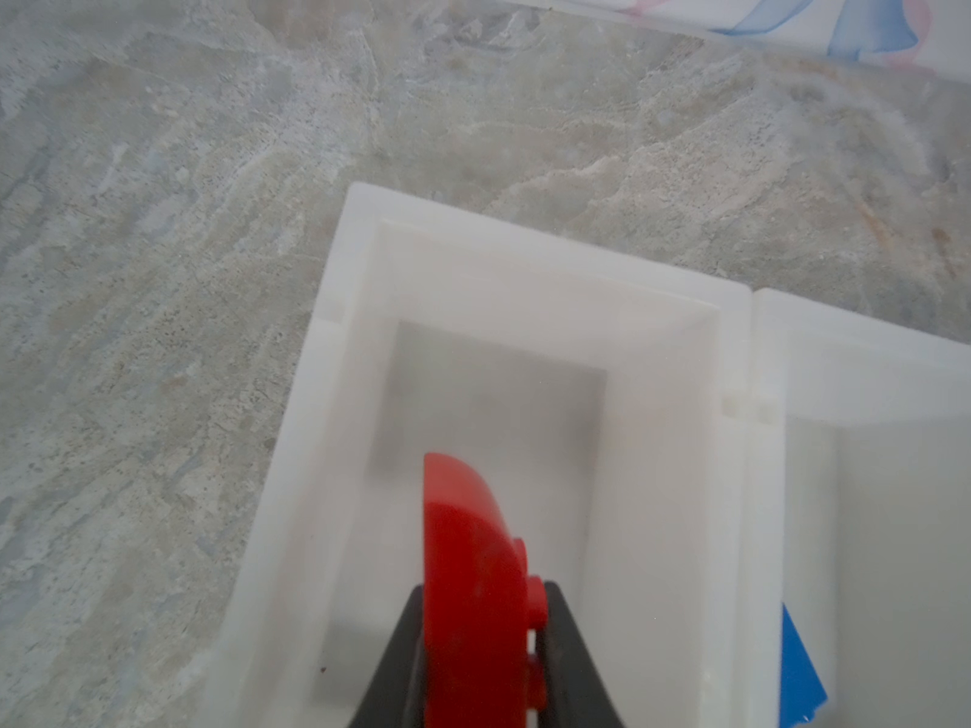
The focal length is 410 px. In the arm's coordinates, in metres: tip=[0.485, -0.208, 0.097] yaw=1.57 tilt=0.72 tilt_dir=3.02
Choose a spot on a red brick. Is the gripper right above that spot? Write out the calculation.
Red brick: pixel (462, 523)
Going straight down, the gripper lands at: (478, 609)
Gap right in the picture ~ -0.005 m
Gap up in the picture ~ 0.020 m
Picture right, in the arm's axes = (cos(yaw), sin(yaw)) = (cos(1.57), sin(1.57)) = (0.001, 1.000)
Picture up, in the arm's axes = (-sin(yaw), cos(yaw)) = (-1.000, 0.001)
Move = gap right * picture right + gap up * picture up = -0.005 * (0.001, 1.000) + 0.020 * (-1.000, 0.001) = (-0.020, -0.005) m
Goal = tip + move = (0.485, -0.208) + (-0.020, -0.005) = (0.465, -0.213) m
Length of the move = sqrt((-0.020)**2 + (-0.005)**2) = 0.021 m
Lined up (within 0.02 m)? 0.021 >= 0.02, so no
